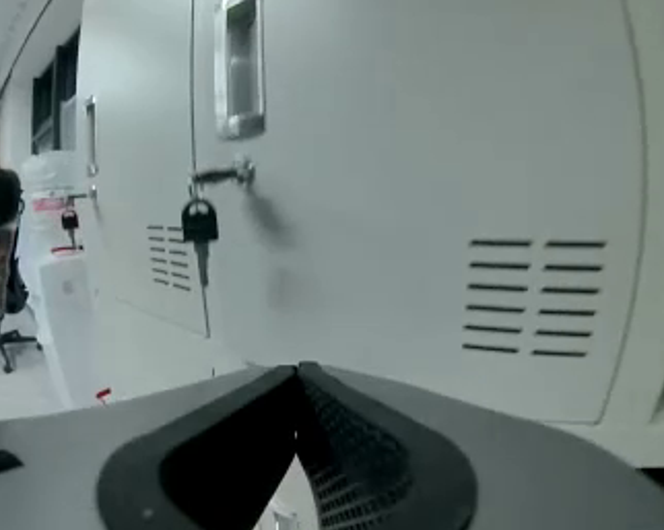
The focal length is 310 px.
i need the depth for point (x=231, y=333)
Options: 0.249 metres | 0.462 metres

0.249 metres

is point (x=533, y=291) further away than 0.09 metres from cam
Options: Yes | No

Yes

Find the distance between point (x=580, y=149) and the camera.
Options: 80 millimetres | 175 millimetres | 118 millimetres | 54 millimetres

118 millimetres

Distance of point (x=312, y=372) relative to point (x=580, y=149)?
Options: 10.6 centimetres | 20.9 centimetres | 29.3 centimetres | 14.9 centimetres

14.9 centimetres

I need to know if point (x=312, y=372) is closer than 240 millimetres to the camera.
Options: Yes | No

Yes

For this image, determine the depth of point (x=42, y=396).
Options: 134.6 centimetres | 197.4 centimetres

134.6 centimetres

